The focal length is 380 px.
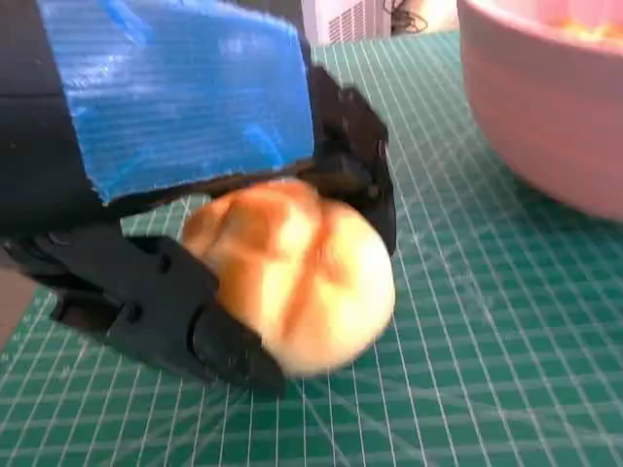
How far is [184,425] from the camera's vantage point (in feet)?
0.450

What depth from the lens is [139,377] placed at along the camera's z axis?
15.2 cm

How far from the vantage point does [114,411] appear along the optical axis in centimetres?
14.3

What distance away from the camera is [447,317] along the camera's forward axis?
15.8 cm

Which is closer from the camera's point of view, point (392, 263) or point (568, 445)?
point (568, 445)

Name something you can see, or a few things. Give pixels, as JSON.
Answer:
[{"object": "roll", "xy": [292, 277]}]

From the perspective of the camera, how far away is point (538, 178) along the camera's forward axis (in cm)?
16.3

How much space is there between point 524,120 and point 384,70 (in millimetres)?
224

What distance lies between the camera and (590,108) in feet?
0.397

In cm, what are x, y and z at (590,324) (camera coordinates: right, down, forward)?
(11.1, 3.5, 14.9)

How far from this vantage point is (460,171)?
0.227 m

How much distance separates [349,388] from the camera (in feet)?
0.463

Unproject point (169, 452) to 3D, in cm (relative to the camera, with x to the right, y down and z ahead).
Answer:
(-4.9, 7.5, 13.1)

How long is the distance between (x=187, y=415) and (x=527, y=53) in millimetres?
173

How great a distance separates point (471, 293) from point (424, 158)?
0.106 metres

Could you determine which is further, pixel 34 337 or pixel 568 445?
pixel 34 337

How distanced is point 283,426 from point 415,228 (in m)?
0.114
